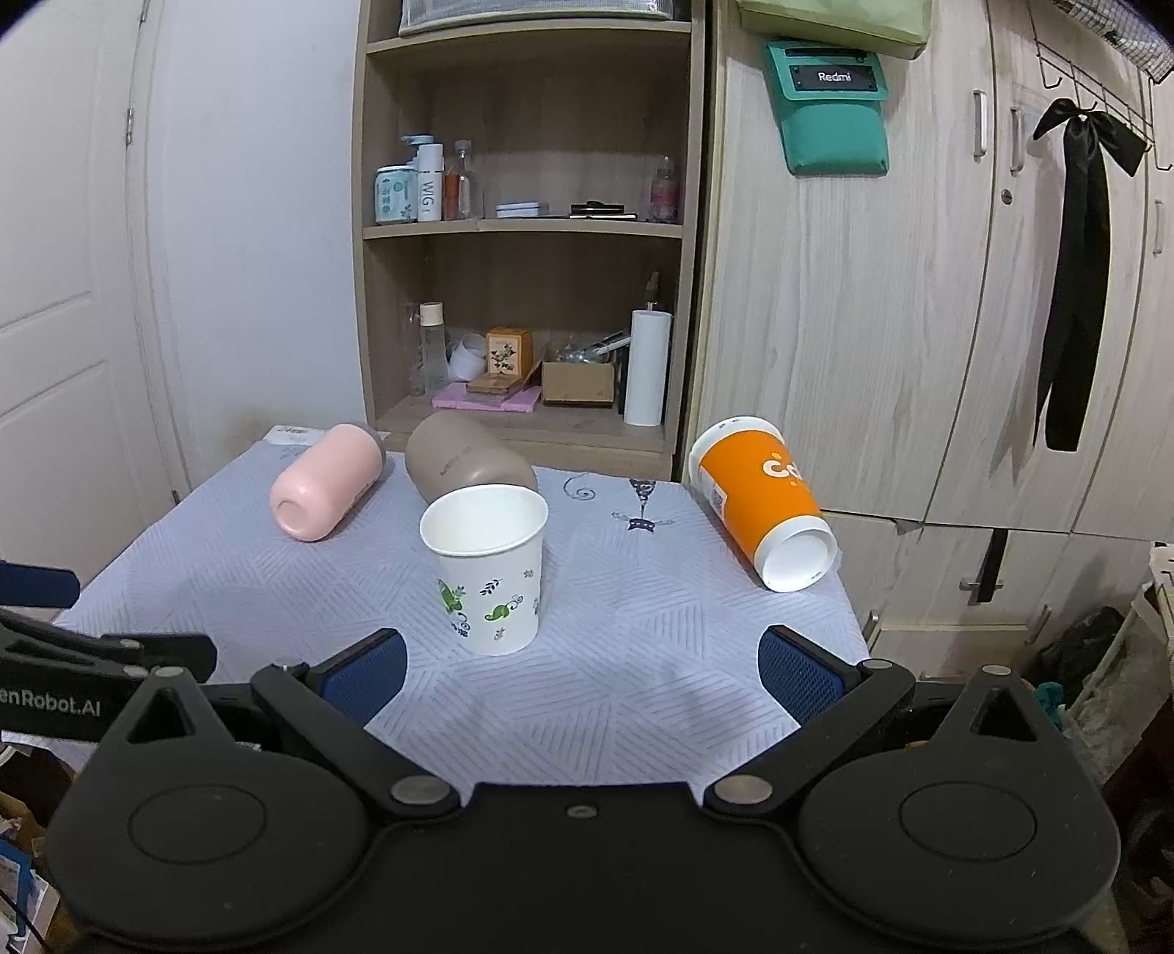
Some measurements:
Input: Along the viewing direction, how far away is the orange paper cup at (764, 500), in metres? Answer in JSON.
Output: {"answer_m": 0.374}
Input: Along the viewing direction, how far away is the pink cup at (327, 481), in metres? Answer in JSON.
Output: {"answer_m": 0.385}
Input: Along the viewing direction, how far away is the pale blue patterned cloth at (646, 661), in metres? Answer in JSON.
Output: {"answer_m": 0.313}
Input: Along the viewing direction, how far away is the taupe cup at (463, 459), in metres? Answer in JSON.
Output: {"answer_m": 0.374}
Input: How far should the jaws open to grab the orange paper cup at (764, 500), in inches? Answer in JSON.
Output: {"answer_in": 2.8}
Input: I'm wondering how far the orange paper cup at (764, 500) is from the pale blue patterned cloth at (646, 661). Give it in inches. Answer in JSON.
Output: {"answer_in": 5.7}
